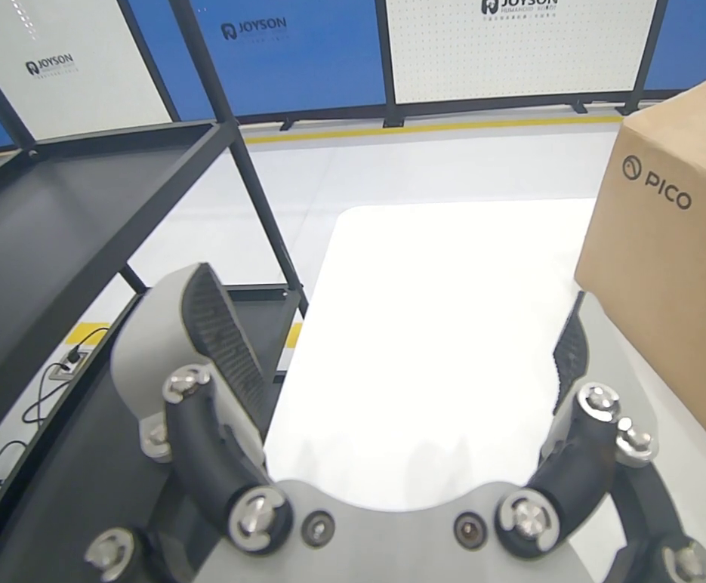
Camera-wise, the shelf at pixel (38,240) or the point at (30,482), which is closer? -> Pretty sure it's the shelf at pixel (38,240).
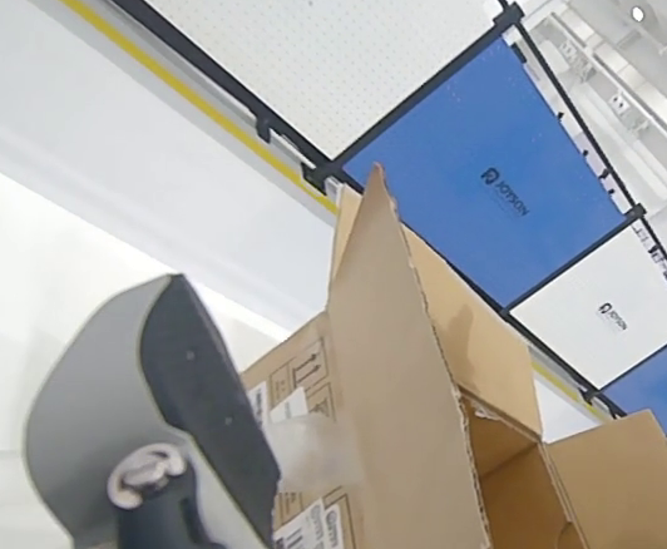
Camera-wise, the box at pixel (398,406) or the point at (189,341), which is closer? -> Pretty sure it's the point at (189,341).
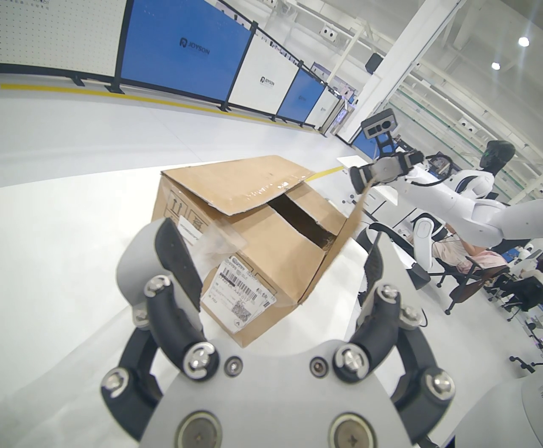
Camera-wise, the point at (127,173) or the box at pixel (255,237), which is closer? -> Pretty sure it's the box at pixel (255,237).
